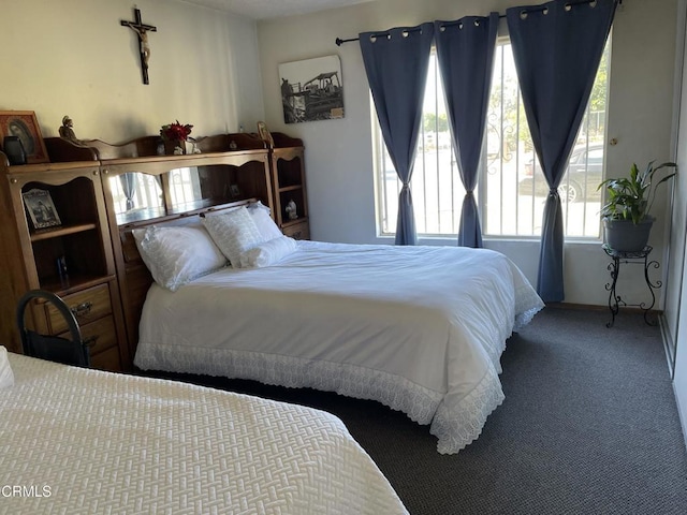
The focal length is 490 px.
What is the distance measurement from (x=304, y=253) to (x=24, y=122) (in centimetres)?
188

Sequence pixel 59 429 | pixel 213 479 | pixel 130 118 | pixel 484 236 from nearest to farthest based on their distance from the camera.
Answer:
pixel 213 479 < pixel 59 429 < pixel 130 118 < pixel 484 236

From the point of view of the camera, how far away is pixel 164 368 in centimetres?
300

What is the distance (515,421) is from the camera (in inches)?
96.3

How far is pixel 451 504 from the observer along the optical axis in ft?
6.33

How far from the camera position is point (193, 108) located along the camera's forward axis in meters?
4.02

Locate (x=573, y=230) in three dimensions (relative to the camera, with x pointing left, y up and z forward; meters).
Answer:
(-1.85, 0.22, 3.96)

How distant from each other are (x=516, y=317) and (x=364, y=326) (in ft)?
4.72

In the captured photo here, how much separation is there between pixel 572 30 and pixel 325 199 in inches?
95.7

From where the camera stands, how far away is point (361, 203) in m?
4.63

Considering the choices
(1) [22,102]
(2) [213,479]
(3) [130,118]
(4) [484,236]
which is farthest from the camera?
(4) [484,236]

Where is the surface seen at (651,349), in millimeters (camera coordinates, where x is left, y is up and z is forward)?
(-1953, -583, 3139)

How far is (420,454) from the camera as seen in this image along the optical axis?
7.39 feet

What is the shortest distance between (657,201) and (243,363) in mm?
3089

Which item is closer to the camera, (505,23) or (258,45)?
(505,23)

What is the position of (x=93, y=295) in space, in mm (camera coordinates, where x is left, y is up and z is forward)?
(1430, -218, 2832)

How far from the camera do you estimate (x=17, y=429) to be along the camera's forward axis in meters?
1.38

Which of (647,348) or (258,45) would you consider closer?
(647,348)

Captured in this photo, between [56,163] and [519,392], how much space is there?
276cm

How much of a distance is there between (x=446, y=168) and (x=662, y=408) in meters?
2.49

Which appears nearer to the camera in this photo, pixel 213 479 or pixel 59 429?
pixel 213 479

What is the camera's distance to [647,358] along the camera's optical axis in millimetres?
3018

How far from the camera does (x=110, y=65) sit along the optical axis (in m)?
3.33
